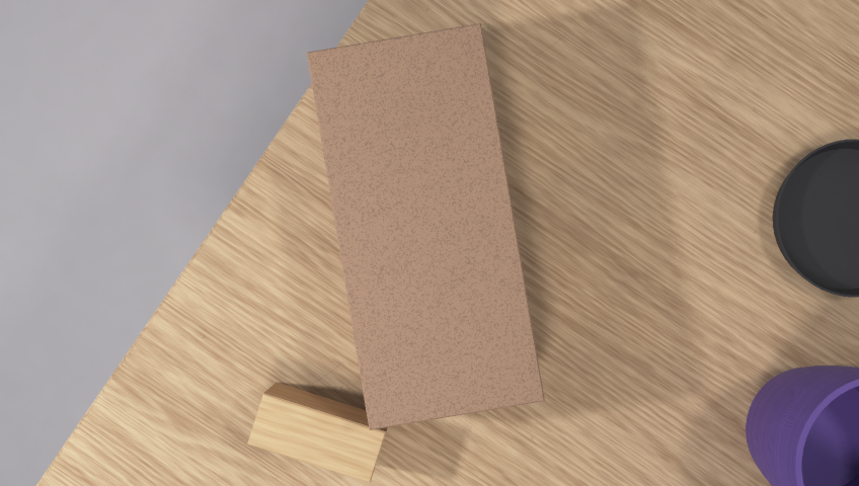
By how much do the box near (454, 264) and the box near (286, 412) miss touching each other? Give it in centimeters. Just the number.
0.4

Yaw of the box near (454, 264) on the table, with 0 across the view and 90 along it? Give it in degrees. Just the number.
80

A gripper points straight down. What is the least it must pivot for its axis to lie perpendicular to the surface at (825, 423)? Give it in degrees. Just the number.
0

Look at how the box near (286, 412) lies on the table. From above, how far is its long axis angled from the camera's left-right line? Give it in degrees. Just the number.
18

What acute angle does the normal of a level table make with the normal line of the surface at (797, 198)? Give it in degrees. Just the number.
0

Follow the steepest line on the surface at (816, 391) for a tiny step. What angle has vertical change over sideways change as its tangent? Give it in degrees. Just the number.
89

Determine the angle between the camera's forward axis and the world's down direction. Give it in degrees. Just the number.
1

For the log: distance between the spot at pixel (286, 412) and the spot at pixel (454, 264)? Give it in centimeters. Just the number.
13.1

